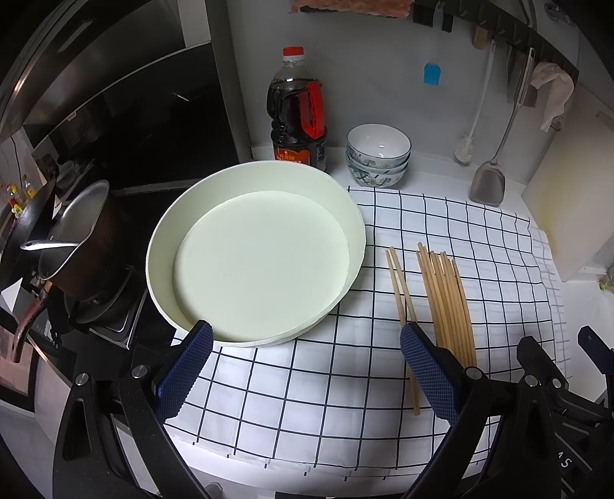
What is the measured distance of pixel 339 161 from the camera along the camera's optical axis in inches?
18.57

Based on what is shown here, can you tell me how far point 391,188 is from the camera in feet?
1.392

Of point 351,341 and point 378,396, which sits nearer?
point 378,396

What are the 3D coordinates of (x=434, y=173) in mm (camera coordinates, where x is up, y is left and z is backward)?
(190, -291, -460)

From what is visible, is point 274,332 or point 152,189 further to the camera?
point 152,189

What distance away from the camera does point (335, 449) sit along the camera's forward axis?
19.6 cm

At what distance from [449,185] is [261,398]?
53.4 cm

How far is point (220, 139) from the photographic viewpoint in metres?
0.380

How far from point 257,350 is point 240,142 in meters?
0.377

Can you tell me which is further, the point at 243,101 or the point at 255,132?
the point at 255,132

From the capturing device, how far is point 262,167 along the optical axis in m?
0.360

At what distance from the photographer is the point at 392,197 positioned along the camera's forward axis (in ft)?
1.265

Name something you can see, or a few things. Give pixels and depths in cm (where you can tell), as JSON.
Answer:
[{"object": "pot", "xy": [93, 251]}, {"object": "tray", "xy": [253, 253], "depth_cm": 32.5}]

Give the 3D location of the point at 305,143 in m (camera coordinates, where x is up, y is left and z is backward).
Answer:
(0.184, 0.003, -0.354)

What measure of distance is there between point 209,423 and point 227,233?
0.270 m

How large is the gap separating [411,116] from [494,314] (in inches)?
15.37

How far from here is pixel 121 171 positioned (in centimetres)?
44.2

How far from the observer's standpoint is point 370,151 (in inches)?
14.43
